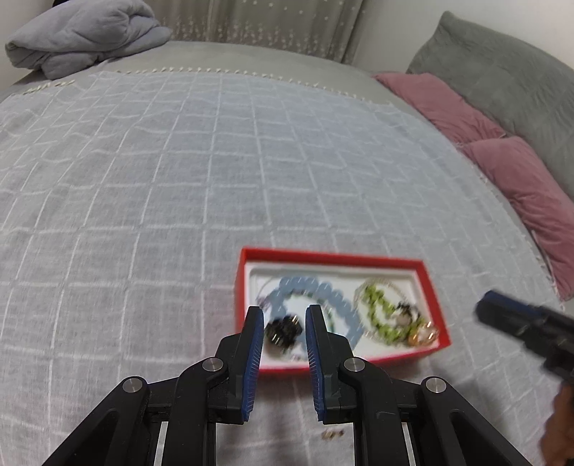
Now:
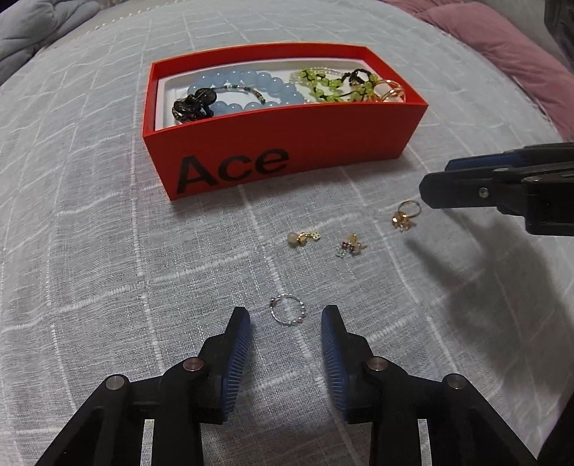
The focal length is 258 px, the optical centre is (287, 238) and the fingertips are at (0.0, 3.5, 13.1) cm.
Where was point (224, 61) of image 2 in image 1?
[304, 261]
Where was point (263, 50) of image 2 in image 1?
[341, 257]
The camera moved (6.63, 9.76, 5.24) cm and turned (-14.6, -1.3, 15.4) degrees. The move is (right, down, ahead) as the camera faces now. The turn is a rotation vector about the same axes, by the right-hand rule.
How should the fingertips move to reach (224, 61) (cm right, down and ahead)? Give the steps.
Same point in image 1: (304, 261)
Lens distortion: too large to triangulate
Estimated depth: about 16.3 cm
Right of the camera: about -4.9 cm
Down from the camera: about -13.9 cm
Offset = (right, down, depth) - fingertips = (-4.9, -13.9, 16.3) - (0.0, 3.5, 13.1) = (-4.9, -17.4, 3.2) cm
Between the fingers? no
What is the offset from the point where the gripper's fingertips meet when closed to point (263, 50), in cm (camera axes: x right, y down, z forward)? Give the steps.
Same point in image 1: (341, 257)
Lens distortion: too large to triangulate
Estimated depth: about 16.4 cm
Right of the camera: about -1.9 cm
Down from the camera: about -15.0 cm
Offset = (right, down, depth) - fingertips = (-1.9, -15.0, 16.4) - (0.0, 3.5, 13.1) = (-1.9, -18.5, 3.3) cm
Between the fingers? no
